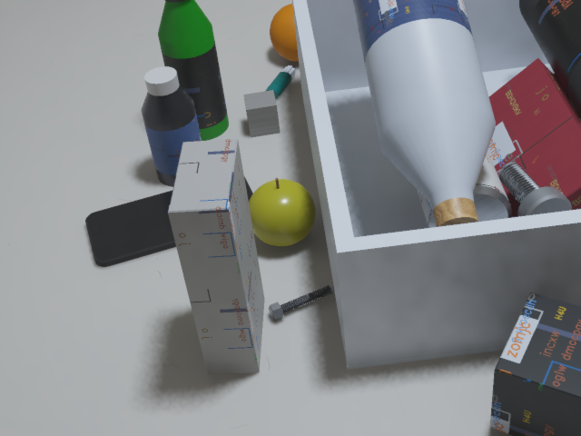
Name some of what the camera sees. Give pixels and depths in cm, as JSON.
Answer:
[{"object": "bottle", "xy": [428, 98], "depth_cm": 63.0}, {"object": "plug", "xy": [281, 81], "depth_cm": 96.5}]

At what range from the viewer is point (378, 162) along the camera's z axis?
2.795ft

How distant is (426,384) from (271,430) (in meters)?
0.12

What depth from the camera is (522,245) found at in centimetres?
59.5

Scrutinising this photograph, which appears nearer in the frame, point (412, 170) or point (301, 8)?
point (412, 170)

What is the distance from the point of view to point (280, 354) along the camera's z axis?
681 millimetres

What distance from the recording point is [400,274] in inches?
23.77

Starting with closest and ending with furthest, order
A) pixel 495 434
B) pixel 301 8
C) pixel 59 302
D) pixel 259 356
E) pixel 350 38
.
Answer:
pixel 495 434 → pixel 259 356 → pixel 59 302 → pixel 301 8 → pixel 350 38

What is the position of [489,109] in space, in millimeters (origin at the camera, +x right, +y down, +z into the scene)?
(147, -80, 646)

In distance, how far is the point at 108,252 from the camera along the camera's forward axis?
782mm

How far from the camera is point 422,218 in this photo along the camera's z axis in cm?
78.2

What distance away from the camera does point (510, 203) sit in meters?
0.72

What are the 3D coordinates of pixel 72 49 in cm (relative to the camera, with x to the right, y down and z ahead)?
(-27.3, -21.1, 109.7)

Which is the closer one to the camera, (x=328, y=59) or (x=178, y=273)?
(x=178, y=273)

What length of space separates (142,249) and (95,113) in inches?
10.11

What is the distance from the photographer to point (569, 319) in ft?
1.96

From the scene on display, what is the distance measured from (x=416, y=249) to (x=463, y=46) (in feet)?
0.56

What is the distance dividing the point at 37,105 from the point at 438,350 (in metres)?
0.57
